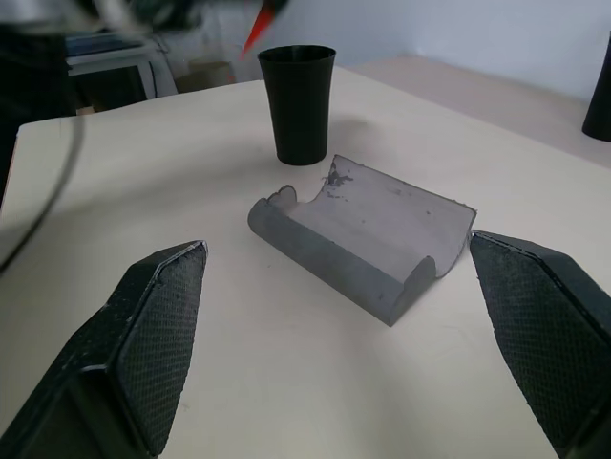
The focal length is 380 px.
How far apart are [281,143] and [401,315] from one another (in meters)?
0.249

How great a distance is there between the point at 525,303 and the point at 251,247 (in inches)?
10.10

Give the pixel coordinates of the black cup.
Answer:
[297,103]

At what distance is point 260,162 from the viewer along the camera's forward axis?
44.1 centimetres

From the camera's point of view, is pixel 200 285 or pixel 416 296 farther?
pixel 416 296

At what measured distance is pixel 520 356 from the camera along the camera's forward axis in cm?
7.7

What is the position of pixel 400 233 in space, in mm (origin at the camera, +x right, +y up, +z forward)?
(83, -5, 316)

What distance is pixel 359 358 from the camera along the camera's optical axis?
223 mm

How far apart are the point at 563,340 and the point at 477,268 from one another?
1.33 inches

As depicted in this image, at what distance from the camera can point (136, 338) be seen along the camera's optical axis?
0.200ft

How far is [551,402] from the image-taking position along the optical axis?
68mm

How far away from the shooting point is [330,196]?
365mm

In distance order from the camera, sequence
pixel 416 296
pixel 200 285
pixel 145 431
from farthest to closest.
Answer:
1. pixel 416 296
2. pixel 200 285
3. pixel 145 431

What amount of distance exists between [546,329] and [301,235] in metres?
0.215

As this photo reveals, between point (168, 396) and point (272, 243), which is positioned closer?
point (168, 396)

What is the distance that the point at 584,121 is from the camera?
1.557 ft

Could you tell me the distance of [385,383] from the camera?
20.7cm

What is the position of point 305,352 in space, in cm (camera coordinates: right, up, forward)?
(0.2, -7.5, 22.9)
